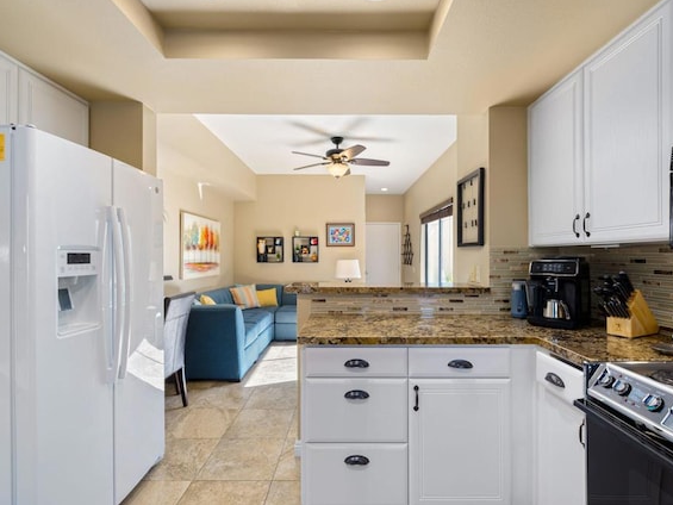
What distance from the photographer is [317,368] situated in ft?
5.63

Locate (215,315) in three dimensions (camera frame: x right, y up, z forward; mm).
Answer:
(-1171, -604, 3618)

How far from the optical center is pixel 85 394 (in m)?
1.60

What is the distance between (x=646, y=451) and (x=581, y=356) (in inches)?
16.1

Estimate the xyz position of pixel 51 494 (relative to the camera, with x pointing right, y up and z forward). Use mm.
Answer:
(-1074, -916, 1428)

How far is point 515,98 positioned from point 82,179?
2.33 metres

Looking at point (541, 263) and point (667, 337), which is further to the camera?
point (541, 263)

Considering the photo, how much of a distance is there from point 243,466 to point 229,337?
4.93 ft

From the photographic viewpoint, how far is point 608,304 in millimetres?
1762

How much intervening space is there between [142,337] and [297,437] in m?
1.25

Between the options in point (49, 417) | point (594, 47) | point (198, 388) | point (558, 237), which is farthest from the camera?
point (198, 388)

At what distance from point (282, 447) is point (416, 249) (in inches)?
199

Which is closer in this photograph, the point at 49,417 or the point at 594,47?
the point at 49,417

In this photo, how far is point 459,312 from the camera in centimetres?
234

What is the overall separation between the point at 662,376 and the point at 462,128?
217 cm

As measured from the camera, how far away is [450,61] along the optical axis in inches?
72.2

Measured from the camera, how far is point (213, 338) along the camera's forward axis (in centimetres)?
365

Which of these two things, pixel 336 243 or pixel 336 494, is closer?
pixel 336 494

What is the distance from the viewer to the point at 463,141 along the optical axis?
2.84 m

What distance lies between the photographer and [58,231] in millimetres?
1463

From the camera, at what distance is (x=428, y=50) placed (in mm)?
1806

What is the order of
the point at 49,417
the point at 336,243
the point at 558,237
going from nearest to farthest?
the point at 49,417
the point at 558,237
the point at 336,243

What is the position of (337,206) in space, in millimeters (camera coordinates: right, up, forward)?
(25, 791, 6408)
